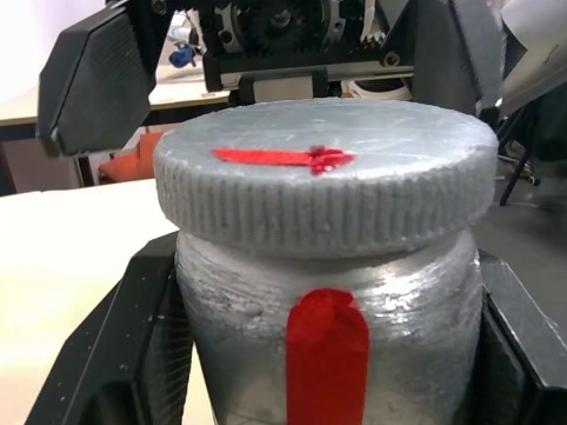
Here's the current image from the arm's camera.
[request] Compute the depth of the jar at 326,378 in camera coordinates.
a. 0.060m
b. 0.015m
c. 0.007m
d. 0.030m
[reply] a
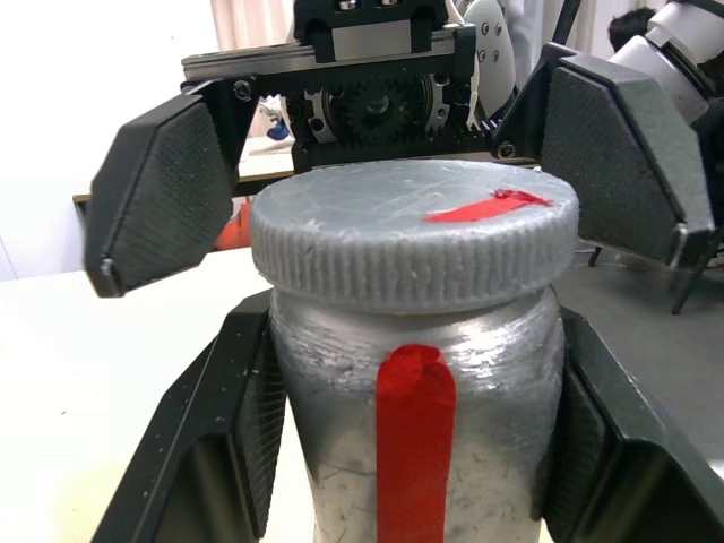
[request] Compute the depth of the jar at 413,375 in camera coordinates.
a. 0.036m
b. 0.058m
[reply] b
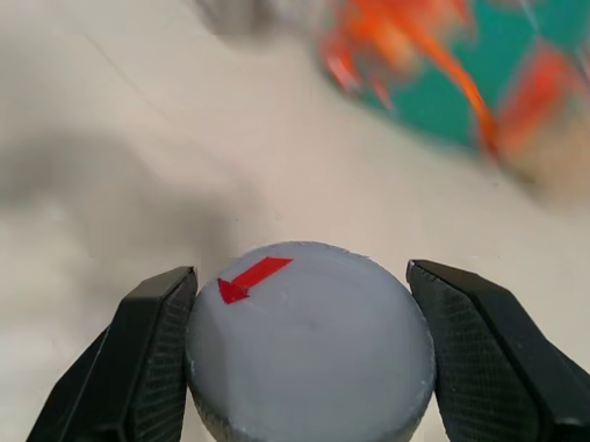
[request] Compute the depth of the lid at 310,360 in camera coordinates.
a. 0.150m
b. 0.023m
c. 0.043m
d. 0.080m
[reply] d
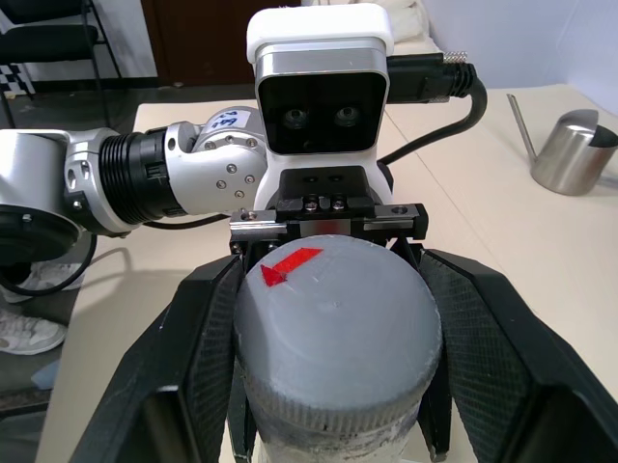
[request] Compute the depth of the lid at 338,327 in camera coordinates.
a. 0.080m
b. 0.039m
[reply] a
